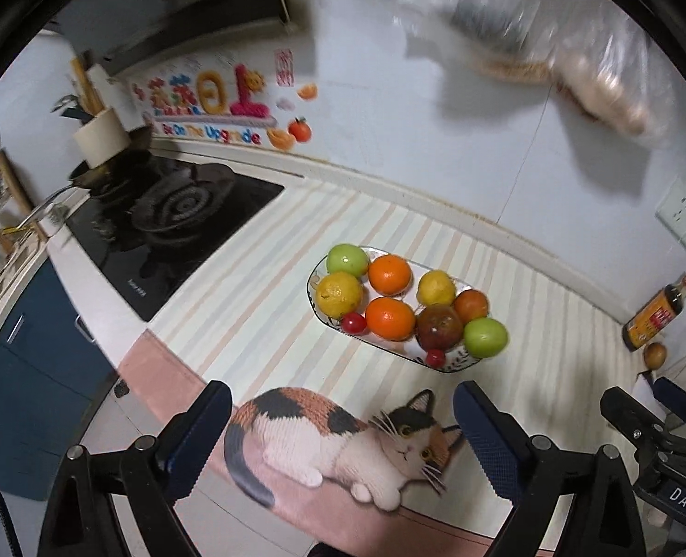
The difference in camera distance, pixel [124, 222] minus pixel [215, 363], is 19.6 centimeters.
The camera is separated from pixel [171, 209] by 54.0 centimeters.
Along the camera's viewing axis, pixel [433, 297] is 37.5 centimeters out.
Looking at pixel [286, 466] and pixel [497, 307], the one further back is pixel [497, 307].
The scene depth at pixel [497, 304] is 42.7 centimeters.
